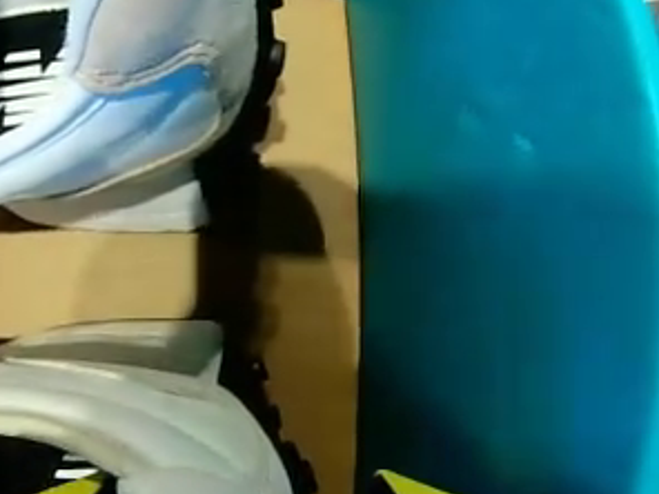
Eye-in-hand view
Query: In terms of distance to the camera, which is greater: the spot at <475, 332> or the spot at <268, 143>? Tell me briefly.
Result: The spot at <268, 143>, by depth.
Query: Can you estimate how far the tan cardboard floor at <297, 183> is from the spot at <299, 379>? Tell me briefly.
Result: roughly 7.5 cm
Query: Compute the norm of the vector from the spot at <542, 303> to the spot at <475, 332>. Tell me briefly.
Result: It comes to 2.6 cm.
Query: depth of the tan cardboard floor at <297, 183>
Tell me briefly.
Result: About 17.9 cm from the camera.
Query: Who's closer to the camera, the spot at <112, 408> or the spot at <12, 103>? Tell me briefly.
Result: It looks like the spot at <112, 408> is nearer.
